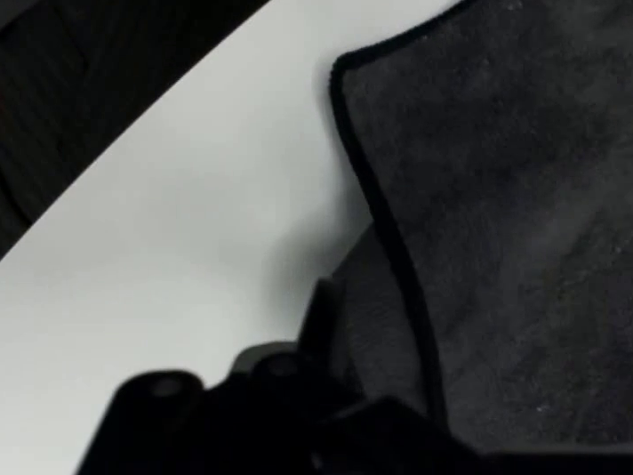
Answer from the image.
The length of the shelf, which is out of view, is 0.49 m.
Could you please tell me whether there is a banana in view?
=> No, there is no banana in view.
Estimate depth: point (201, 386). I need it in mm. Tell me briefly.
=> About 113 mm from the camera.
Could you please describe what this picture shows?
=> A dark grey cloth with a black stitched edge lies partly over a plain white surface, with black gripper parts at the bottom and a dark area in the top left corner.
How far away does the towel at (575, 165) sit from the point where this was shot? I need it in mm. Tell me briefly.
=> About 228 mm from the camera.
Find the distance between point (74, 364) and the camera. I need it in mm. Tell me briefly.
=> About 270 mm.
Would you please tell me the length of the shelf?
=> 0.49 m
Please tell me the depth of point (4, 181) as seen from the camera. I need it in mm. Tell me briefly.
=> Around 1059 mm.
